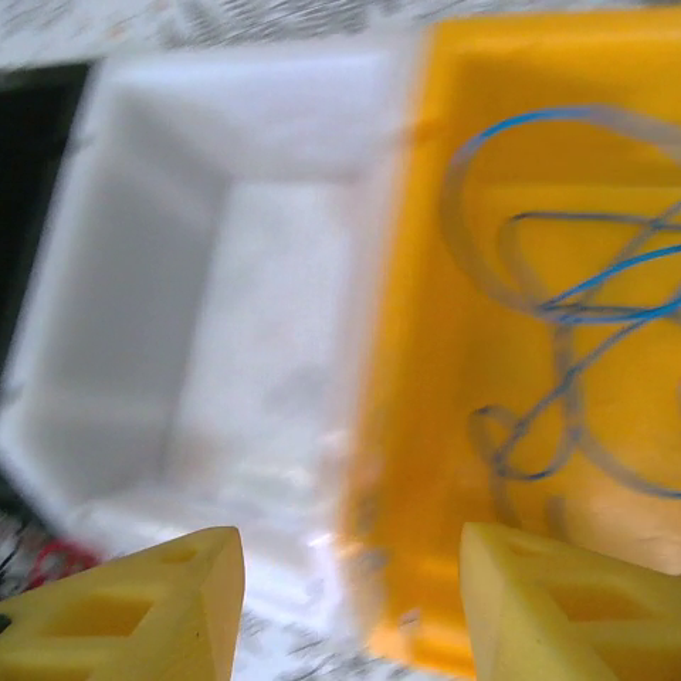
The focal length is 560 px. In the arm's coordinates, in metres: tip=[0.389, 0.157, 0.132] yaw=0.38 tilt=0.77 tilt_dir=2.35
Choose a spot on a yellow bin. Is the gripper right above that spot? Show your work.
Yellow bin: pixel (405, 426)
Going straight down, the gripper lands at: (462, 515)
Error right in the image ≈ -0.001 m
Error up in the image ≈ 0.024 m
Image right, in the arm's axes = (cos(yaw), sin(yaw)) = (cos(0.38), sin(0.38)) = (0.929, 0.371)
Image up, in the arm's axes = (-sin(yaw), cos(yaw)) = (-0.371, 0.929)
Move = error right × image right + error up × image up = -0.001 × (0.929, 0.371) + 0.024 × (-0.371, 0.929) = (-0.010, 0.022) m
Goal = tip + move = (0.389, 0.157) + (-0.010, 0.022) = (0.379, 0.179) m
Distance to move = √((-0.010)² + 0.022²) = 0.024 m
Lined up (within 0.02 m)? 0.024 ≥ 0.02, so no
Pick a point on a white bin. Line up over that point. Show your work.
White bin: pixel (227, 312)
Going straight down, the gripper lands at: (462, 515)
Error right in the image ≈ -0.097 m
Error up in the image ≈ 0.086 m
Image right, in the arm's axes = (cos(yaw), sin(yaw)) = (cos(0.38), sin(0.38)) = (0.929, 0.371)
Image up, in the arm's axes = (-sin(yaw), cos(yaw)) = (-0.371, 0.929)
Move = error right × image right + error up × image up = -0.097 × (0.929, 0.371) + 0.086 × (-0.371, 0.929) = (-0.122, 0.044) m
Goal = tip + move = (0.389, 0.157) + (-0.122, 0.044) = (0.267, 0.201) m
Distance to move = √((-0.122)² + 0.044²) = 0.130 m
Lined up already (within 0.02 m)? 0.130 ≥ 0.02, so no
